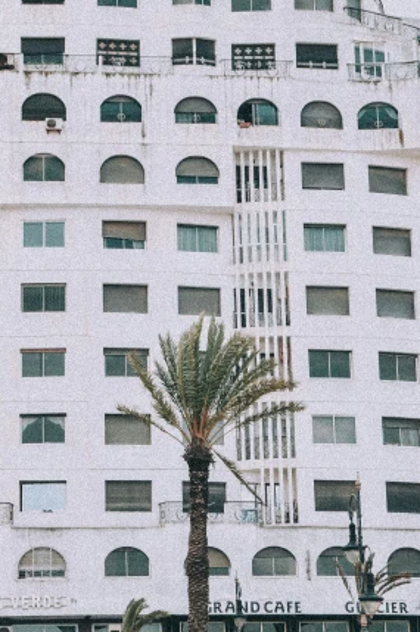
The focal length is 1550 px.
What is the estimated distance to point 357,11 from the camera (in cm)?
7258

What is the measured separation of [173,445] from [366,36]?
21802 millimetres

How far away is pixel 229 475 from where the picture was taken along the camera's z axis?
64125 mm

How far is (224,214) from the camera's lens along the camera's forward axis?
6698cm

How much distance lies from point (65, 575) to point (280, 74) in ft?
79.1

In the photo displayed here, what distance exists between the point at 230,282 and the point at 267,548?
37.4 feet

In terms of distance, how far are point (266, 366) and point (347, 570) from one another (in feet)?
53.4

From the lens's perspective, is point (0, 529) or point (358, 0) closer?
point (0, 529)

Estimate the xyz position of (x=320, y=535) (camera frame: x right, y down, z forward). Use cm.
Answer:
(441, 878, 6259)

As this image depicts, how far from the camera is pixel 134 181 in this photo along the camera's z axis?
6648 centimetres

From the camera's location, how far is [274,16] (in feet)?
231

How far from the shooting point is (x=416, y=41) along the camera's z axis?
242 ft

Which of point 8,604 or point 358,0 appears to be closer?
point 8,604

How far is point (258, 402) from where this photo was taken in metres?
64.8

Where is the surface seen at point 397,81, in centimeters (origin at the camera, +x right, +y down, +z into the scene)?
(834, -1046, 6969)

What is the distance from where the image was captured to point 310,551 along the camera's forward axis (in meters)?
62.2

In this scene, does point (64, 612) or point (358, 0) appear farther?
point (358, 0)

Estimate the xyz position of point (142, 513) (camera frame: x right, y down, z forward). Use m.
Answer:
(-2.72, 7.93, 62.45)

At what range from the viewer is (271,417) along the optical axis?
6436 cm

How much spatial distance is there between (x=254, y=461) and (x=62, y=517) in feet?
26.8

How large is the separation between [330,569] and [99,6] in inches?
1061
